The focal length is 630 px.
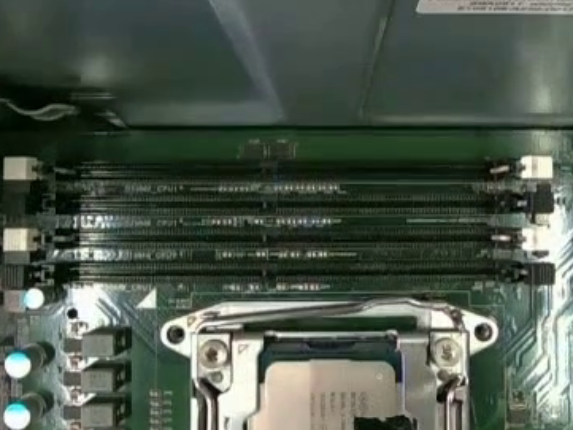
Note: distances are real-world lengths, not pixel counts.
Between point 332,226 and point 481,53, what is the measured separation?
0.09m

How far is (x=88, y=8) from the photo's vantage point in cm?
10.3

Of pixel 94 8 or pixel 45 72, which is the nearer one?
pixel 94 8

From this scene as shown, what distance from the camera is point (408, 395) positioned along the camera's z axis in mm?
184

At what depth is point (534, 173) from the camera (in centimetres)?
17.4

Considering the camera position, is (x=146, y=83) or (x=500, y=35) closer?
(x=500, y=35)

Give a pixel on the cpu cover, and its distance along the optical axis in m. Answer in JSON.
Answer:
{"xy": [210, 405], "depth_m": 0.191}

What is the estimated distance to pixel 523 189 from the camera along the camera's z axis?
0.18m

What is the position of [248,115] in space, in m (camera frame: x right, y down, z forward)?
(-0.011, -0.029, 0.182)

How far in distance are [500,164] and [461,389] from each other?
69 mm

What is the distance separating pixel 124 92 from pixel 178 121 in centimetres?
3.0

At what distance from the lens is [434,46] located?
0.362 ft

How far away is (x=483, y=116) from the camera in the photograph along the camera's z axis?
0.18 m

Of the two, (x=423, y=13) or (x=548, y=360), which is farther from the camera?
(x=548, y=360)

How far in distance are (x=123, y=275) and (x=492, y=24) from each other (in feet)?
0.45

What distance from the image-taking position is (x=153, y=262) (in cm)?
19.6

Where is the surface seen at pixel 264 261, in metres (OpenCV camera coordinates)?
(-0.006, 0.014, 0.193)

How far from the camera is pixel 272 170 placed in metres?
0.19
